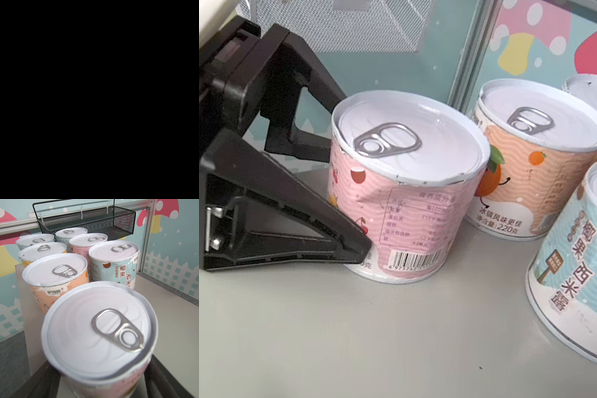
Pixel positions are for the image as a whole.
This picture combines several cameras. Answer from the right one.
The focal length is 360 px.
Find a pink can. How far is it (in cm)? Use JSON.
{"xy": [404, 184], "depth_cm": 15.2}
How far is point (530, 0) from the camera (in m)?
0.645
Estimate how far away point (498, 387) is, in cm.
15.7
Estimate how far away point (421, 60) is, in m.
0.732
